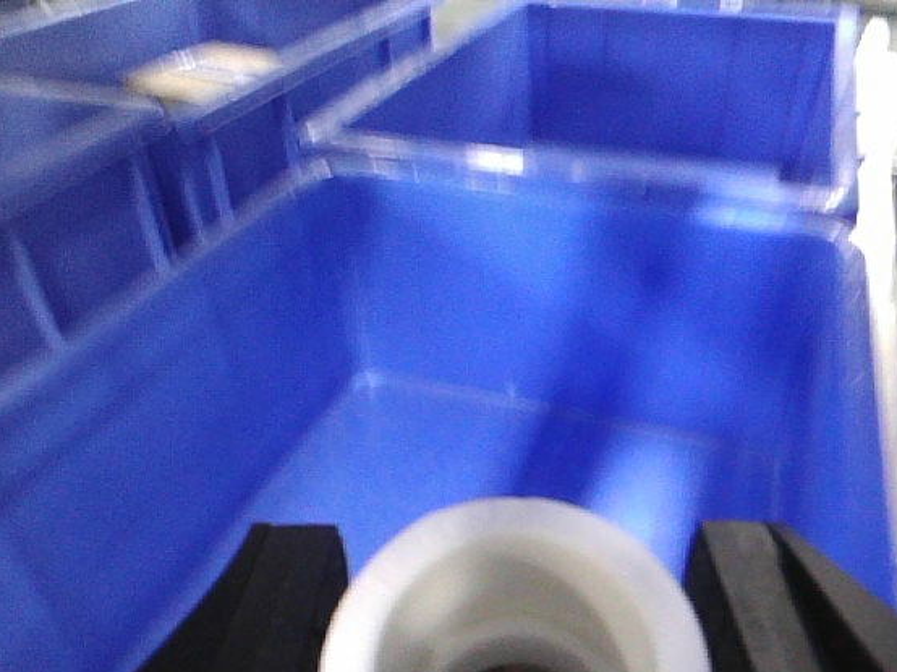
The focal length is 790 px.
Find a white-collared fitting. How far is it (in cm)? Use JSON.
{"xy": [515, 650], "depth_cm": 11.4}
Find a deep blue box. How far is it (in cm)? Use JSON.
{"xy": [190, 421], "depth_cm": 38.8}
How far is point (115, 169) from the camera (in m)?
0.51
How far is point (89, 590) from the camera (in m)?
0.34
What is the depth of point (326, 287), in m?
0.48
